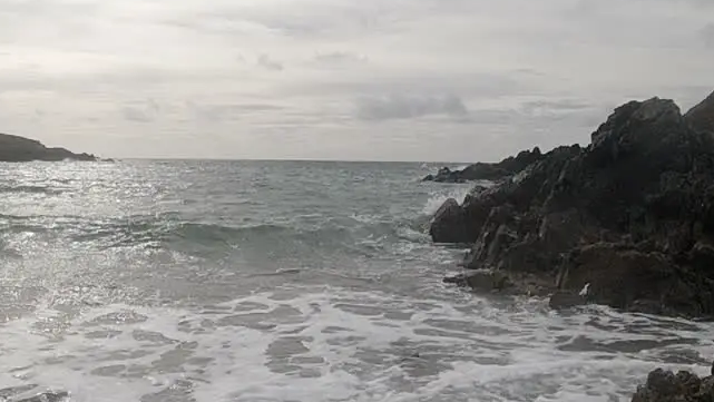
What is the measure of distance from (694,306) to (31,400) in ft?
30.6

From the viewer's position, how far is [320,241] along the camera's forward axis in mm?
21345

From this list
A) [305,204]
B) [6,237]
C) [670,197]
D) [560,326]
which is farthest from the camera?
[305,204]

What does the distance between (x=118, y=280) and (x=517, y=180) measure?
11089mm

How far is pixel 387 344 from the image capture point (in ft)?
32.7

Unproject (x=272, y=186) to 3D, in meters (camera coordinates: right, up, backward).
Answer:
(-5.57, 0.93, -50.43)

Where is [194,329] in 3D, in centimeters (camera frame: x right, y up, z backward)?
(-230, -181, -1080)

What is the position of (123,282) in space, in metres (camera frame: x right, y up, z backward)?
(-4.45, -1.55, -14.50)

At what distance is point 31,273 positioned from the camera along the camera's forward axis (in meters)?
15.3

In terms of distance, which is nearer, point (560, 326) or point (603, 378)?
point (603, 378)

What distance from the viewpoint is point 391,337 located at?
407 inches

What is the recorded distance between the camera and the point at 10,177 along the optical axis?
177 ft

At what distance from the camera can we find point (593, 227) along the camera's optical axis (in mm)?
15447

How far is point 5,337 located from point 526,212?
481 inches

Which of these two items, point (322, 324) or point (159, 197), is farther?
point (159, 197)

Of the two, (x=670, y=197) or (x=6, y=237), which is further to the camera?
(x=6, y=237)

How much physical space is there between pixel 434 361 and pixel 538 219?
324 inches

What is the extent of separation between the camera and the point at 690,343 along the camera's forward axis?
1003 cm

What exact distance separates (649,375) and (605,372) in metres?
2.92

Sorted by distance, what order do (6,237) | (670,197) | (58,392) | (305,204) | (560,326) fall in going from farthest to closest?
(305,204), (6,237), (670,197), (560,326), (58,392)

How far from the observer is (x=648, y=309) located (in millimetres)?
11866

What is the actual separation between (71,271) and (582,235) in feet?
33.7

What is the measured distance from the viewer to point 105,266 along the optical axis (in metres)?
16.4
